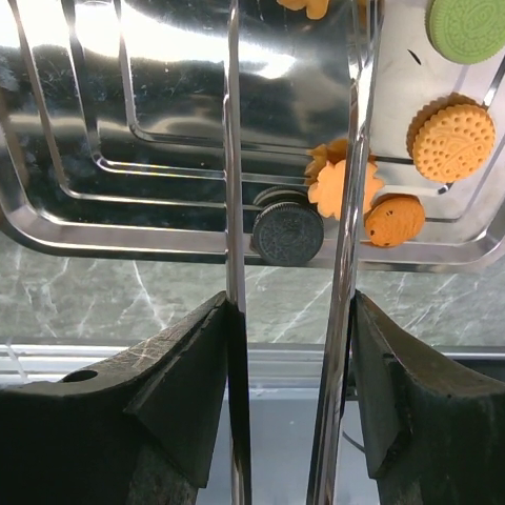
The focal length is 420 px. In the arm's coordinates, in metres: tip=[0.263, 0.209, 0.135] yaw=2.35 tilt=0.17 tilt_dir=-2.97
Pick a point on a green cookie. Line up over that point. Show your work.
Green cookie: at (469, 31)
Where the gripper would land: (278, 139)
Error right in the picture ~ 0.096 m
Error up in the picture ~ 0.059 m
Picture right, in the arm's axes = (cos(yaw), sin(yaw)) = (cos(2.35), sin(2.35)) = (-0.703, 0.711)
Picture up, in the arm's axes = (-sin(yaw), cos(yaw)) = (-0.711, -0.703)
Move = error right * picture right + error up * picture up = 0.096 * (-0.703, 0.711) + 0.059 * (-0.711, -0.703) = (-0.109, 0.027) m
Target = tip + move = (0.263, 0.209) + (-0.109, 0.027) = (0.154, 0.236) m
Distance to move = sqrt((-0.109)**2 + 0.027**2) = 0.112 m
Lined up before the move (within 0.02 m)? 0.112 >= 0.02, so no
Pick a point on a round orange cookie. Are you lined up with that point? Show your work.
Round orange cookie: at (397, 218)
Where the gripper would land: (278, 139)
Error right in the picture ~ 0.075 m
Error up in the picture ~ -0.058 m
Picture right, in the arm's axes = (cos(yaw), sin(yaw)) = (cos(2.35), sin(2.35)) = (-0.703, 0.711)
Picture up, in the arm's axes = (-sin(yaw), cos(yaw)) = (-0.711, -0.703)
Move = error right * picture right + error up * picture up = 0.075 * (-0.703, 0.711) + (-0.058) * (-0.711, -0.703) = (-0.011, 0.094) m
Target = tip + move = (0.263, 0.209) + (-0.011, 0.094) = (0.252, 0.303) m
Distance to move = sqrt((-0.011)**2 + 0.094**2) = 0.095 m
Lined up (within 0.02 m)? 0.095 >= 0.02, so no
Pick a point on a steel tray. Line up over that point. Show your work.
Steel tray: at (91, 97)
Where the gripper would land: (278, 139)
Error right in the picture ~ -0.096 m
Error up in the picture ~ 0.031 m
Picture right, in the arm's axes = (cos(yaw), sin(yaw)) = (cos(2.35), sin(2.35)) = (-0.703, 0.711)
Picture up, in the arm's axes = (-sin(yaw), cos(yaw)) = (-0.711, -0.703)
Move = error right * picture right + error up * picture up = -0.096 * (-0.703, 0.711) + 0.031 * (-0.711, -0.703) = (0.045, -0.090) m
Target = tip + move = (0.263, 0.209) + (0.045, -0.090) = (0.308, 0.119) m
Distance to move = sqrt(0.045**2 + (-0.090)**2) = 0.101 m
Lined up before the move (within 0.02 m)? 0.101 >= 0.02, so no
